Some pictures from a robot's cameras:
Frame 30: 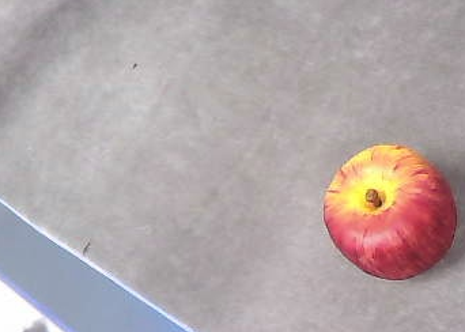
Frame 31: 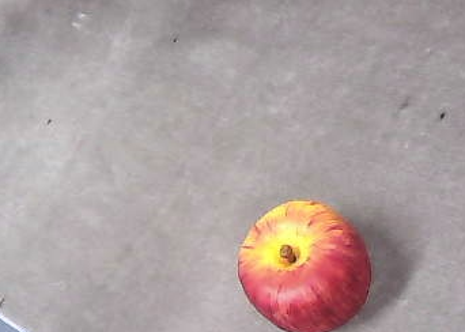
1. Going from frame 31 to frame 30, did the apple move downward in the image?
no
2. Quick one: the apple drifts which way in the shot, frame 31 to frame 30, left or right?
right
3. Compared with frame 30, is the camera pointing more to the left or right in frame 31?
right
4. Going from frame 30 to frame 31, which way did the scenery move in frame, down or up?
down
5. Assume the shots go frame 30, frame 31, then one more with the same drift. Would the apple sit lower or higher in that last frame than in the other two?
lower
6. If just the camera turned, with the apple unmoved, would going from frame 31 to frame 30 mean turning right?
no
